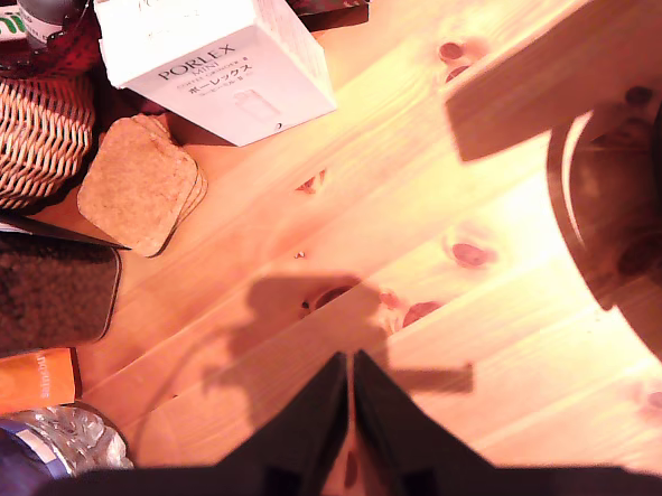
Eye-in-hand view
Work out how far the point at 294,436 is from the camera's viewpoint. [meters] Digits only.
0.088
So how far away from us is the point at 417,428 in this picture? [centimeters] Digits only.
9.0
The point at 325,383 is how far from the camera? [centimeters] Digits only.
11.0
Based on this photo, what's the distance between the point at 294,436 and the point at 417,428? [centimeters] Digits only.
2.2
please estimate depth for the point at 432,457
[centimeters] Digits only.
8.1
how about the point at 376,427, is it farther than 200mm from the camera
No.
